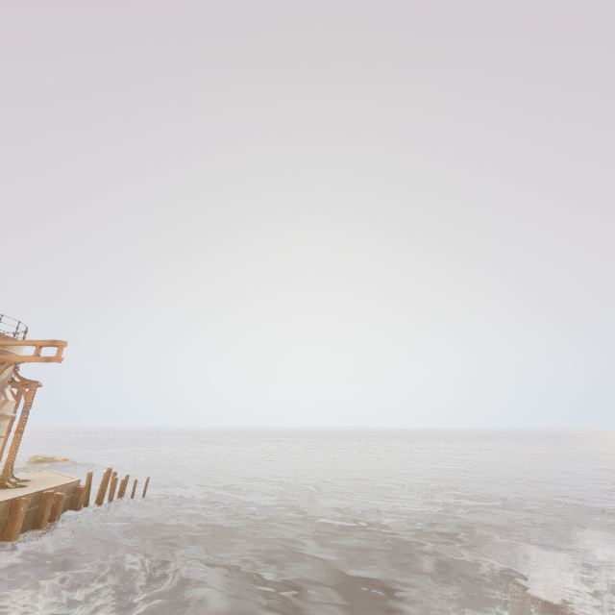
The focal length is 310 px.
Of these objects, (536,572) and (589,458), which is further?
(589,458)

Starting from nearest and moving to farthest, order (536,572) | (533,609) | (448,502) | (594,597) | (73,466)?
(533,609), (594,597), (536,572), (448,502), (73,466)

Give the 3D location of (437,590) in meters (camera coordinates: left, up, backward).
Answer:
(-4.46, -9.68, -10.52)

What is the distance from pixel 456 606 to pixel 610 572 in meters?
7.47

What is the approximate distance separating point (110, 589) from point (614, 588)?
1677 cm

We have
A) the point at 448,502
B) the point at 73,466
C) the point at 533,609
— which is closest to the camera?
the point at 533,609

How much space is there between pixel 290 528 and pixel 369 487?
1376 centimetres

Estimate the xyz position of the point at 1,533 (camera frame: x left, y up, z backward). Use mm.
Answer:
(12294, -9090, -12352)

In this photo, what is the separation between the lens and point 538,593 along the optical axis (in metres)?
8.84

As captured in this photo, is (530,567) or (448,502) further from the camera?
(448,502)

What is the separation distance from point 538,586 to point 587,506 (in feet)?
56.0

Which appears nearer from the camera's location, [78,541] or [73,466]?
[78,541]

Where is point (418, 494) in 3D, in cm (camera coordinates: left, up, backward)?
(-914, -1539, -2533)

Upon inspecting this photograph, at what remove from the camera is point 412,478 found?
109 feet

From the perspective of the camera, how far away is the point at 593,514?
19.6 m

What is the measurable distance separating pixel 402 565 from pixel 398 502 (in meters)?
11.5

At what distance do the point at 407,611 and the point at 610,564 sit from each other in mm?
9919

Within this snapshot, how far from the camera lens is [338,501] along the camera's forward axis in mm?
23000

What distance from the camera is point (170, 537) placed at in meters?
15.4

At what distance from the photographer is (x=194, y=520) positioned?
1827cm

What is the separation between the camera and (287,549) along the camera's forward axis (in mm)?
14023

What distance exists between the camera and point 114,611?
8.60m

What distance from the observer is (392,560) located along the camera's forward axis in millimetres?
12844
